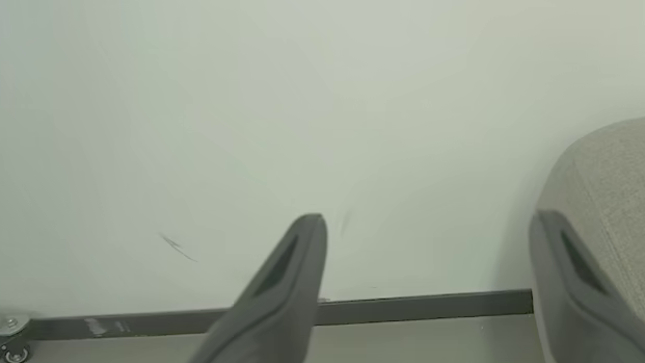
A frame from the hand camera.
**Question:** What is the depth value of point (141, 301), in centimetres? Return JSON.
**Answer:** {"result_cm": 86.2}

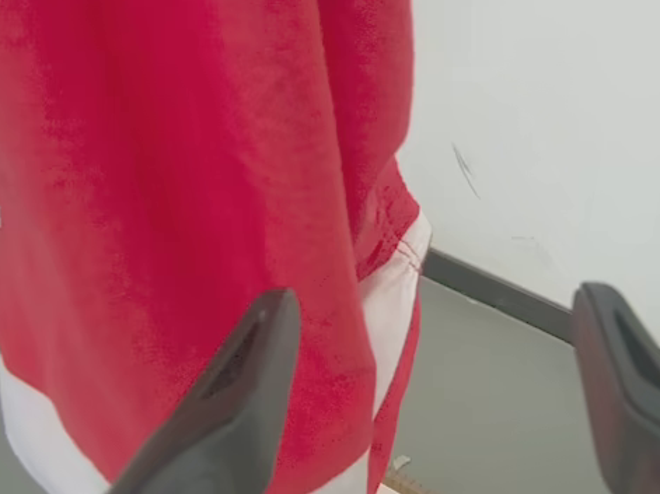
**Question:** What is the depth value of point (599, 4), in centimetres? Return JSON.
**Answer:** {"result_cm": 53.0}

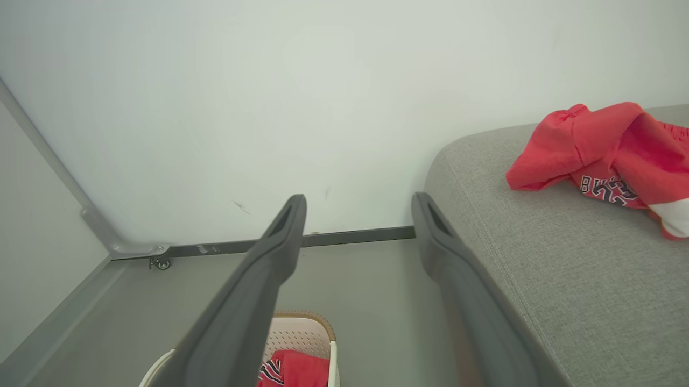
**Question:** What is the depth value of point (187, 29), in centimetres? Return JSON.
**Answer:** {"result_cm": 51.6}

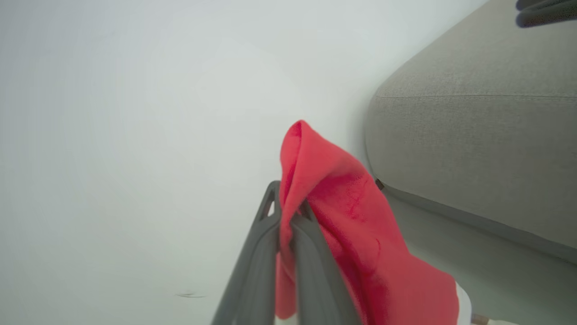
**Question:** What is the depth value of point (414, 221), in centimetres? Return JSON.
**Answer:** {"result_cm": 55.9}

